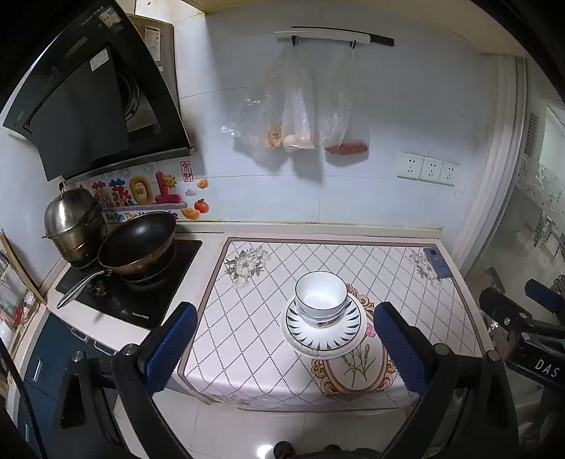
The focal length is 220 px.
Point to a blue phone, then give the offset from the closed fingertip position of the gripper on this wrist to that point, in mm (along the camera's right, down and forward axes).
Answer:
[436,261], offset (568, 43, 524)

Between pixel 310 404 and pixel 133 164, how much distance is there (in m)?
0.905

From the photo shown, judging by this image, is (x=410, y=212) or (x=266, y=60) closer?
(x=266, y=60)

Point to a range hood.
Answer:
(88, 99)

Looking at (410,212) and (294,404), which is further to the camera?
(410,212)

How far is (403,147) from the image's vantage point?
1.868 ft

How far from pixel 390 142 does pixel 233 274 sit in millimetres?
651

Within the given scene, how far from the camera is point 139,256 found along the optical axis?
659mm

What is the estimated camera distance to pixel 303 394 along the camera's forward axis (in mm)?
379

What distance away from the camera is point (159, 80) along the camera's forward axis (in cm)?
35.3

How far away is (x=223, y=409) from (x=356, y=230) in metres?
1.144

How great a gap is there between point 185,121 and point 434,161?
0.847 m

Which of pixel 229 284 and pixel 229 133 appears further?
pixel 229 284

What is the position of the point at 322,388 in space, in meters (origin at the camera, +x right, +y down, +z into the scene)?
(0.083, 0.317, 0.378)

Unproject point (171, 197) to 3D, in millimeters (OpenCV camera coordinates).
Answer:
(-446, -170, 763)

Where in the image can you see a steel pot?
(73, 222)

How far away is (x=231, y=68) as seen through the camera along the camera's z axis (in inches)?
18.19

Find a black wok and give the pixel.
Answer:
(138, 243)

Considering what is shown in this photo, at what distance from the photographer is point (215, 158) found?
0.656m

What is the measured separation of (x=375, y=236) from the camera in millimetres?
783

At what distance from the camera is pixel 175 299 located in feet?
1.889
